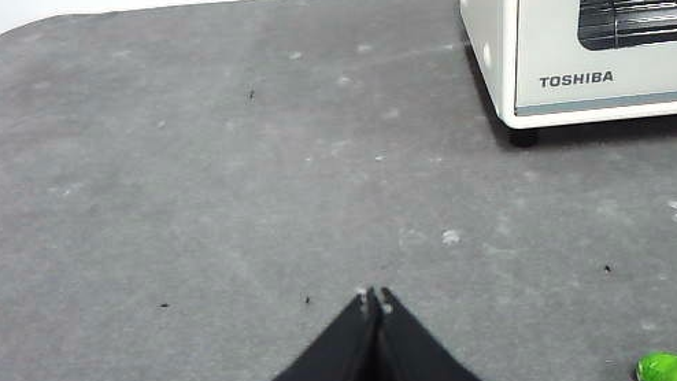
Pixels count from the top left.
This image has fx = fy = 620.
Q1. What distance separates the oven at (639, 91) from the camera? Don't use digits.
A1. Thirty-six centimetres

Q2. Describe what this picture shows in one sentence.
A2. A dark gripper points over a scuffed grey surface, with part of a white Toshiba appliance at the upper right and a bright green object cut off at the lower right edge.

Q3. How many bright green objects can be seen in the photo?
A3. There is one bright green object.

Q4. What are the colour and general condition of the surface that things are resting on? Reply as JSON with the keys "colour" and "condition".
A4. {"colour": "grey", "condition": "marked with pale scuffs and small dark specks"}

